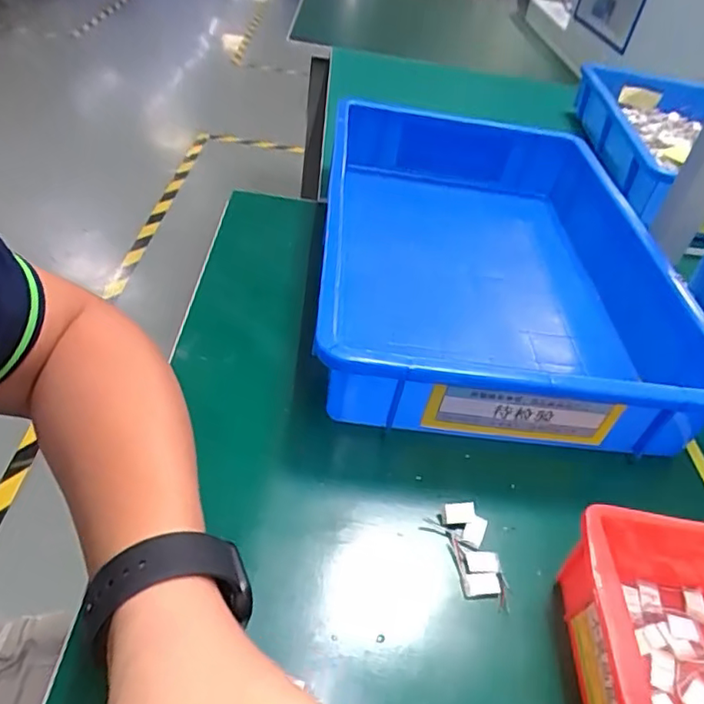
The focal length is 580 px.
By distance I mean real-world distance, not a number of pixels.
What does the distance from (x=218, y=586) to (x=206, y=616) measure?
0.051ft

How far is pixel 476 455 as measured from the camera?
1.297 feet

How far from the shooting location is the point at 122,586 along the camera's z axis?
0.720 feet

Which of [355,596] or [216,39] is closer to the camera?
[355,596]

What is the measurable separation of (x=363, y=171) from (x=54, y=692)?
528mm

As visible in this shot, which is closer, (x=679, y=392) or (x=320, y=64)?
(x=679, y=392)

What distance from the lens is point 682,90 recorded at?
75.4 centimetres

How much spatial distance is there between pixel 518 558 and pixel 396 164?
1.411 ft

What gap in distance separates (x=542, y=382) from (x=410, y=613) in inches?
6.05

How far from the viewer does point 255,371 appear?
0.428 metres

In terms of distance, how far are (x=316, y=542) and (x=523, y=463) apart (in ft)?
0.514

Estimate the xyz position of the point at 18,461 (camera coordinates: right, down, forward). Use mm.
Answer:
(-620, 203, 1075)

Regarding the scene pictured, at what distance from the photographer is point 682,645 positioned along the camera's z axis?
1.019 ft

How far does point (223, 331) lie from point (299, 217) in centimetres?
17.2

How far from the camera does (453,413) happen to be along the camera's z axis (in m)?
0.385

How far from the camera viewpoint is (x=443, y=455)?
39.2 centimetres

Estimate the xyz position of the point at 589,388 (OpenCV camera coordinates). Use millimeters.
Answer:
(142, 22, 348)

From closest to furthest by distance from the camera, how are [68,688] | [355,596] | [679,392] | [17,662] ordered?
[68,688] < [355,596] < [679,392] < [17,662]

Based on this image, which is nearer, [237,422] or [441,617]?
[441,617]

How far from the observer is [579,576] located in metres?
0.312

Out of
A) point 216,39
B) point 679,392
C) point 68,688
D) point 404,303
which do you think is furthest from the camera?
point 216,39

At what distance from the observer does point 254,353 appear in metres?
0.437

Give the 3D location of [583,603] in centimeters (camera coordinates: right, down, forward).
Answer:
(12.3, 13.3, 30.6)
